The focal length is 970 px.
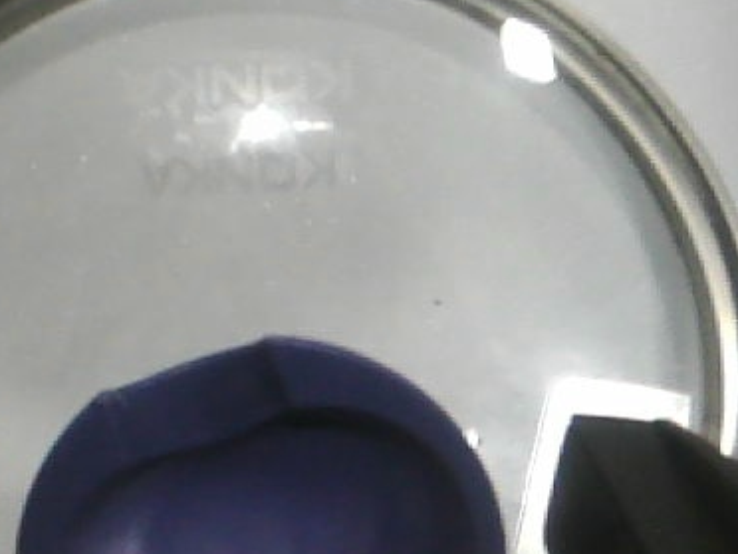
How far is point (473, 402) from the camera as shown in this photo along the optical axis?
183 mm

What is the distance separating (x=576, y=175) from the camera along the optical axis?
0.581 ft

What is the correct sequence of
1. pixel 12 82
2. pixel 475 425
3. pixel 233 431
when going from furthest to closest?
pixel 475 425, pixel 12 82, pixel 233 431

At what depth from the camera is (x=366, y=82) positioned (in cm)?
17.0

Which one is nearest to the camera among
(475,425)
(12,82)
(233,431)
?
(233,431)

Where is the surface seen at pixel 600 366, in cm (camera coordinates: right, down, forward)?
(4.2, 1.6, 18.4)

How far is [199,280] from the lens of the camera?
17.3cm

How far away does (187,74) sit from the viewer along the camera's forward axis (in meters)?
0.17

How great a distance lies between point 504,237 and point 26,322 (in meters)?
0.09

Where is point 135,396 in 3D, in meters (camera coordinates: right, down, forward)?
(-0.029, 0.015, 0.119)

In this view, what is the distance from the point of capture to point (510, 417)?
184 mm

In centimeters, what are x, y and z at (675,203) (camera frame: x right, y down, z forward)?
(5.3, -1.3, 17.8)

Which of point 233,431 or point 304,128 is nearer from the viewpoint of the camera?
point 233,431

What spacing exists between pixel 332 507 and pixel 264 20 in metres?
0.09

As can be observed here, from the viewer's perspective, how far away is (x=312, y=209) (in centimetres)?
17.3

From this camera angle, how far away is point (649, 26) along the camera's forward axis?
174 mm

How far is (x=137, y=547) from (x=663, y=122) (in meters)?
0.11

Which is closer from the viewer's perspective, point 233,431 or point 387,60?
point 233,431

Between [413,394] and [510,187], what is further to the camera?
[510,187]

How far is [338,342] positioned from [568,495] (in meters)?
0.08

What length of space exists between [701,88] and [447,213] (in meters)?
0.05

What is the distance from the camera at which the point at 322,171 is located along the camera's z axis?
0.17 metres
